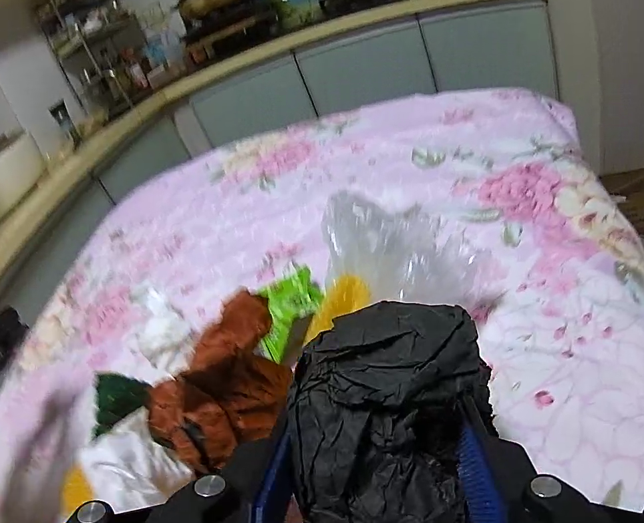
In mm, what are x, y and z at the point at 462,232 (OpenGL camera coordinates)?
(95, 21, -270)

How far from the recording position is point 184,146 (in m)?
1.274

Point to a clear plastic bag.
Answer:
(396, 250)

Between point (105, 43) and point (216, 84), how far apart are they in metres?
0.631

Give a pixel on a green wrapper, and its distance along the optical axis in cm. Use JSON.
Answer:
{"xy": [288, 305], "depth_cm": 25.4}

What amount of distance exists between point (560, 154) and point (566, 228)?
0.369ft

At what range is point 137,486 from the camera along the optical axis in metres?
0.132

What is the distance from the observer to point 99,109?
4.163 ft

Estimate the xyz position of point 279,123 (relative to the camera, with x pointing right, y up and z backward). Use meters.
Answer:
(-0.138, 0.428, -1.222)

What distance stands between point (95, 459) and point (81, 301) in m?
0.362

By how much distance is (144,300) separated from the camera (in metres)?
0.378

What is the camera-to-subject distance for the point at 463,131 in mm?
396

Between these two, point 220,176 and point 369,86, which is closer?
point 220,176

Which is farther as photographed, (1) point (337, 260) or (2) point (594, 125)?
(2) point (594, 125)

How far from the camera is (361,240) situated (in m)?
0.195

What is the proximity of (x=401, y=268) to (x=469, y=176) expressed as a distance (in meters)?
0.173

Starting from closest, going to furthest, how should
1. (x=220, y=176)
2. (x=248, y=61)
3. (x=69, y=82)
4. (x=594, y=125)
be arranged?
1. (x=220, y=176)
2. (x=594, y=125)
3. (x=248, y=61)
4. (x=69, y=82)

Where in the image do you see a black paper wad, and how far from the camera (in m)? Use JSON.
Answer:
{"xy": [387, 425], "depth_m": 0.092}

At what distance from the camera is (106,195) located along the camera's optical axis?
2.942 ft

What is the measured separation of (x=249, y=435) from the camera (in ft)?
0.509
